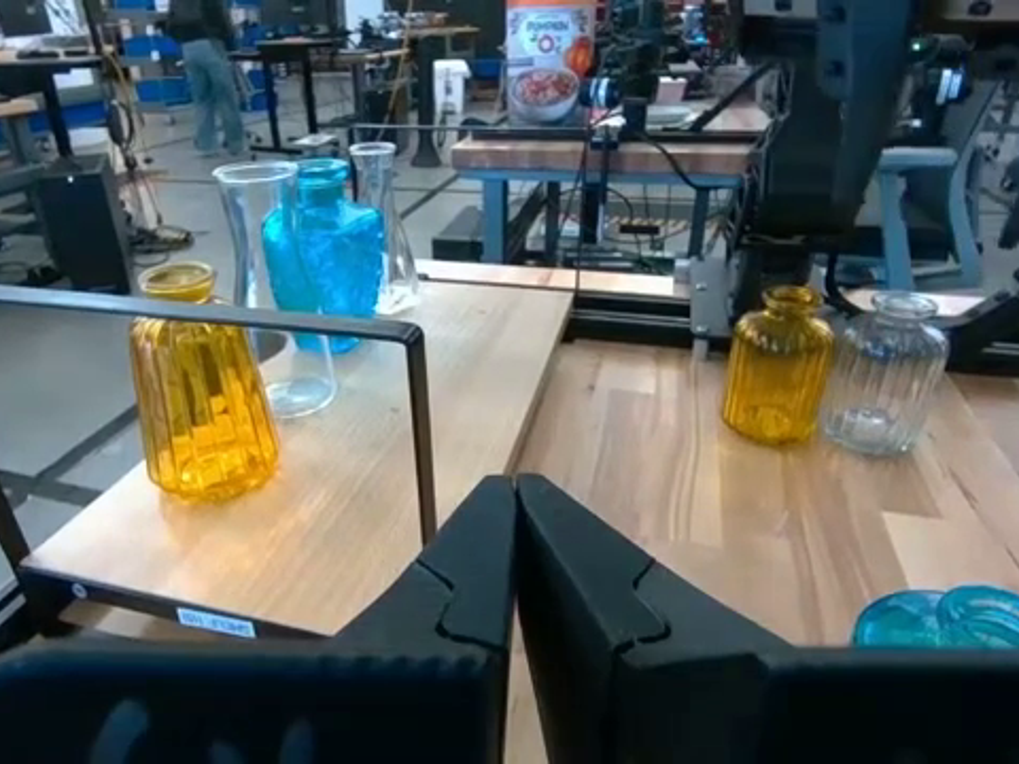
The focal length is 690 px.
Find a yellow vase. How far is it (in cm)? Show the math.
Location: (784, 338)
Endpoints: (763, 442), (794, 288)
Size in the image = sqrt((794 - 763)**2 + (442 - 288)**2) = 157 px
Actual size ~ 10.3 cm
Distance = focal length * actual size / size in the image = 690 * 10.3 / 157 = 45.3 cm
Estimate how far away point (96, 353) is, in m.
2.70
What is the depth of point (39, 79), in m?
3.62
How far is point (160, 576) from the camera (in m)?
0.30
